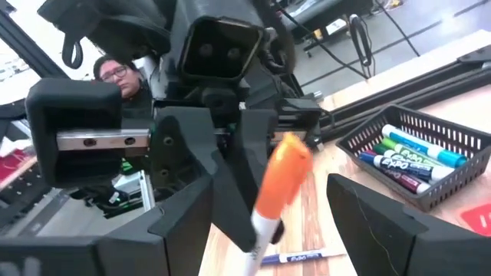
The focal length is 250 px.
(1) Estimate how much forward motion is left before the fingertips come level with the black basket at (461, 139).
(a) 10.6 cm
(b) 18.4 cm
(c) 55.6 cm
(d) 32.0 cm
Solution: b
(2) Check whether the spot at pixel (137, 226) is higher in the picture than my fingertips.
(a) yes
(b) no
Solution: b
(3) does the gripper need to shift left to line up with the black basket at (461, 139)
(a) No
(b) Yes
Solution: a
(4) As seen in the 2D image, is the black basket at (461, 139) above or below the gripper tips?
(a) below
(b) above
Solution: b
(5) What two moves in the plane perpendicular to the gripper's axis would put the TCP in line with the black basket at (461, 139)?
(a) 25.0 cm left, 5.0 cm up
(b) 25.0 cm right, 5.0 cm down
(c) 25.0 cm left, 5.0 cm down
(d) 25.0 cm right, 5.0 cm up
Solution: b
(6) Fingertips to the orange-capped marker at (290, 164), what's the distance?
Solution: 1.7 cm
